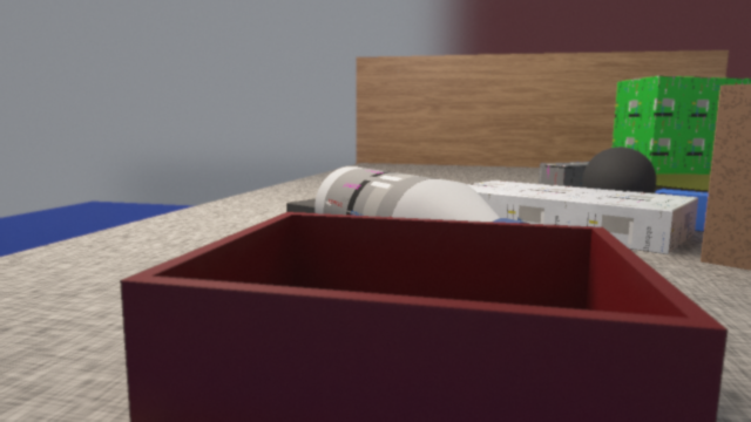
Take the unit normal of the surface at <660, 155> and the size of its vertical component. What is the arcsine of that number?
0 deg
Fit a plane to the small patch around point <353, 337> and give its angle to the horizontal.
90 deg
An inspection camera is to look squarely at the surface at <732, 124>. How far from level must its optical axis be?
0 deg
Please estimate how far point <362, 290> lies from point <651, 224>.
24 cm
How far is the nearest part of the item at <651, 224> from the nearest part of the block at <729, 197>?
2 cm
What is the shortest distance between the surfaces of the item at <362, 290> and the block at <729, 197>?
17 cm
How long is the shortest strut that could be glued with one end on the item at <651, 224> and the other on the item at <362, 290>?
18 cm
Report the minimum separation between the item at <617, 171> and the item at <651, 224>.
4 cm
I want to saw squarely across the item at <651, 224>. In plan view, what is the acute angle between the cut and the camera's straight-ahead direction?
41 deg
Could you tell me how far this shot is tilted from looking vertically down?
81 deg
